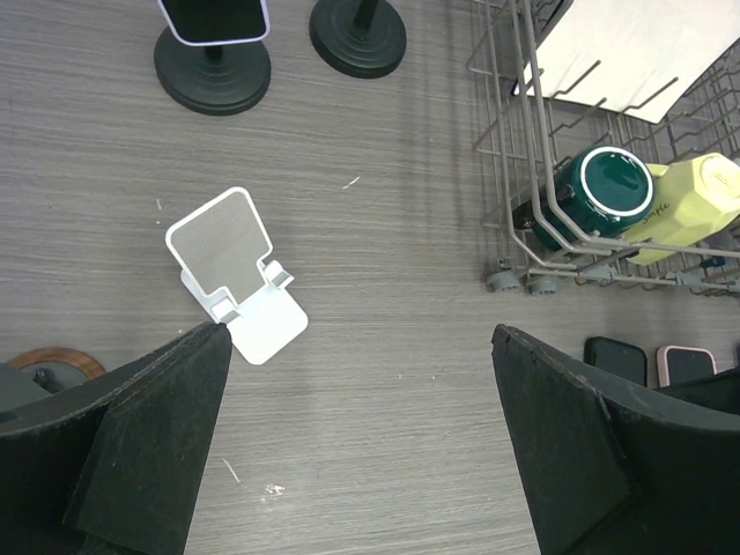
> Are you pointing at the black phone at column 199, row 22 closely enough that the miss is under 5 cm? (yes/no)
No.
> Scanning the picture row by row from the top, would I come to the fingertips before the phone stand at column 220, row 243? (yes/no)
No.
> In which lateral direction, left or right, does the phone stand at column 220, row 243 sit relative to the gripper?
Left.
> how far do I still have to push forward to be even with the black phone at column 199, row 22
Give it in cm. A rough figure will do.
29 cm.
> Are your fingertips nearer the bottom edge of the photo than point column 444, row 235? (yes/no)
Yes.
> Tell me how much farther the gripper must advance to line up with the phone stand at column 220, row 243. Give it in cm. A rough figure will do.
14 cm.
